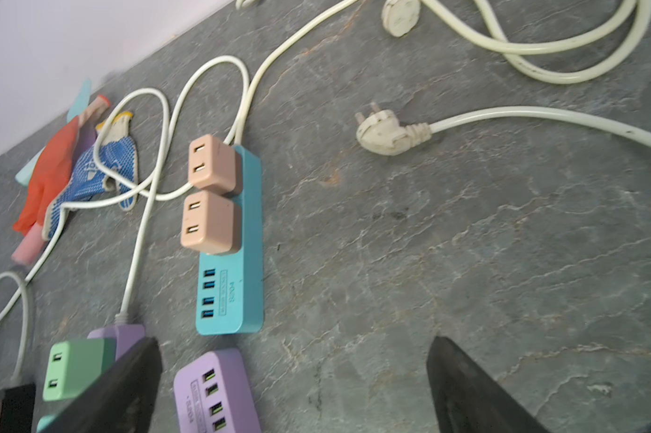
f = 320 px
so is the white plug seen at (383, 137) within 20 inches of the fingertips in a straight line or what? yes
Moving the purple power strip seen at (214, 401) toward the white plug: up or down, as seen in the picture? up
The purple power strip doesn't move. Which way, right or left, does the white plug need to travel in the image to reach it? left
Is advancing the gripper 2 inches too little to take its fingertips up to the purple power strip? yes
